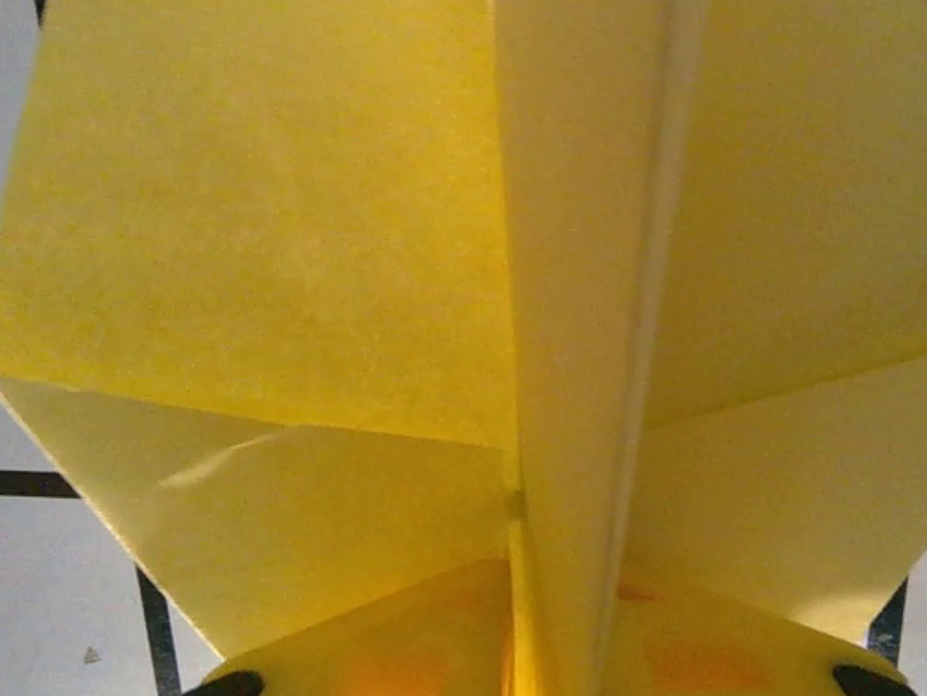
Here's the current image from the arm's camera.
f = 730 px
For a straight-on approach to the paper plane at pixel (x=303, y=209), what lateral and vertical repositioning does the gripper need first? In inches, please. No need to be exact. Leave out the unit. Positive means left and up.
[+1, +2]

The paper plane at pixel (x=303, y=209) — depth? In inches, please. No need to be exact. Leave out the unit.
3

